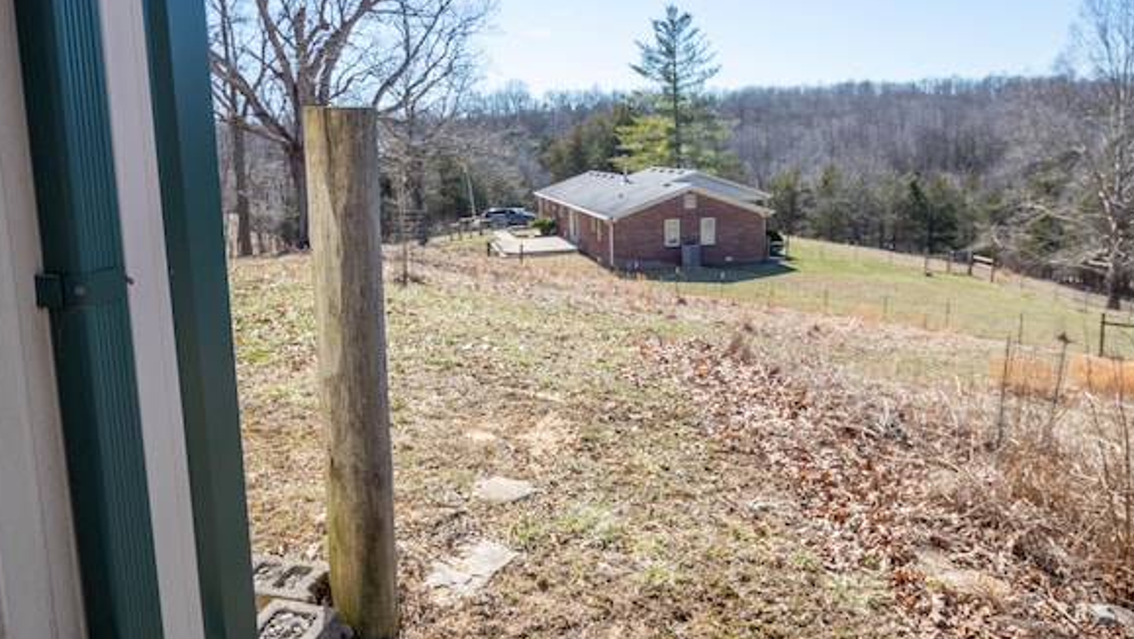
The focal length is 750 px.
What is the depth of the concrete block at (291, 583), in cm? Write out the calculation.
Edges: (253, 583), (329, 583)
Real size ≈ 27.7 cm
Size in pixels = 329 - 253 = 76 px
Depth = focal length * real size / size in pixels = 750 * 27.7 / 76 = 273.4 cm
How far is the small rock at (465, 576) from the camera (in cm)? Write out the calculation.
Edges: (431, 600), (514, 550)
Real size ≈ 40.7 cm
Size in pixels = sqrt((514 - 431)^2 + (600 - 550)^2) = 97 px
Depth = focal length * real size / size in pixels = 750 * 40.7 / 97 = 314.7 cm
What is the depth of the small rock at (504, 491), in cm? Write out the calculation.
Edges: (475, 482), (535, 492)
Real size ≈ 31.7 cm
Size in pixels = sqrt((535 - 475)^2 + (492 - 482)^2) = 61 px
Depth = focal length * real size / size in pixels = 750 * 31.7 / 61 = 389.8 cm
